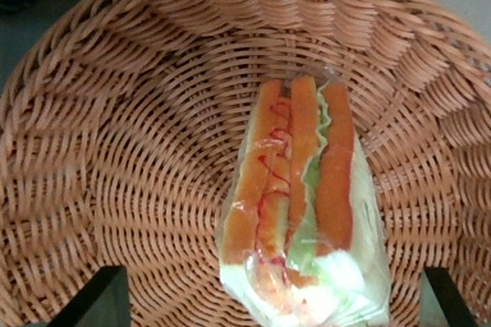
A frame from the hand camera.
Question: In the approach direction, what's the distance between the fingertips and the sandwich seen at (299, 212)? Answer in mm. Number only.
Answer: 14

